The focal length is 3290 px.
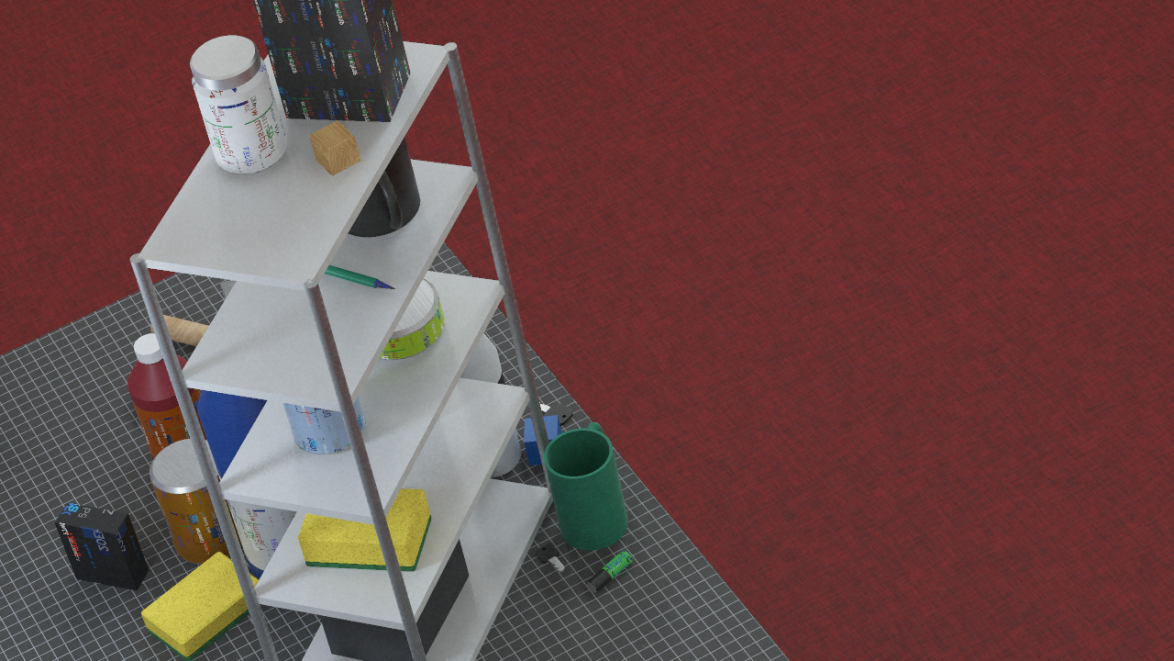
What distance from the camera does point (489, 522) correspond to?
10.581ft

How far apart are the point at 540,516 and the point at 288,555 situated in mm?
295

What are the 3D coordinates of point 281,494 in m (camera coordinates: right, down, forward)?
(-0.269, 0.144, 2.898)

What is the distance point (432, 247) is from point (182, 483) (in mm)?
450

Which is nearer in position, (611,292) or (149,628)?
(149,628)

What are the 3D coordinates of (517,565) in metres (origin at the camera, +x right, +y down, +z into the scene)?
(-0.067, 0.226, 3.181)

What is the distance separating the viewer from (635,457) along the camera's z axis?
421.4 centimetres

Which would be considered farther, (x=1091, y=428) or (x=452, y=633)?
(x=1091, y=428)

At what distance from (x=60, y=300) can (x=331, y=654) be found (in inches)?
62.89

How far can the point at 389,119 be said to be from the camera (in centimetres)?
279.8

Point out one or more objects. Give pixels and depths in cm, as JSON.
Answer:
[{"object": "cube", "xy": [335, 148], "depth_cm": 274.6}, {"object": "key", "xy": [558, 410], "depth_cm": 333.2}]

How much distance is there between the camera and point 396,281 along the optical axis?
9.401ft

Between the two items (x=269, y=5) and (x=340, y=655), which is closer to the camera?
(x=269, y=5)

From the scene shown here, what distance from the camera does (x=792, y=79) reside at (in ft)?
15.458

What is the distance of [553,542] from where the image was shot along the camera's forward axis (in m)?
3.206

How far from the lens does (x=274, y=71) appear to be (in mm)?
2789

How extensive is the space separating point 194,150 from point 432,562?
191.3 cm

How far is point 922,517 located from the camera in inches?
159.95
